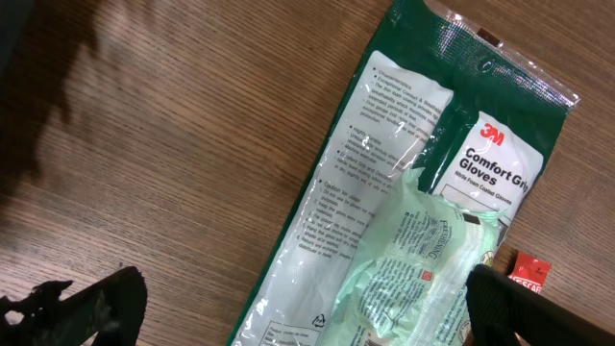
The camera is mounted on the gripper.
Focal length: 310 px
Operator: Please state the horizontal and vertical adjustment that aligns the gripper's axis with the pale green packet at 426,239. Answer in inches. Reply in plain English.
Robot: Aligning the claw with the pale green packet at 426,239 in the gripper's own frame takes 2.3 in right and 0.9 in down.
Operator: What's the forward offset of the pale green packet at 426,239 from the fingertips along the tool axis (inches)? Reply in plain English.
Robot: About 2.0 in, forward only.
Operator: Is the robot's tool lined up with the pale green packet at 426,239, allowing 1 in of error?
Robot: no
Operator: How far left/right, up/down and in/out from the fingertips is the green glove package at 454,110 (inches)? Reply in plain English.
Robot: It needs 3.3 in right, 1.0 in up and 4.2 in forward.
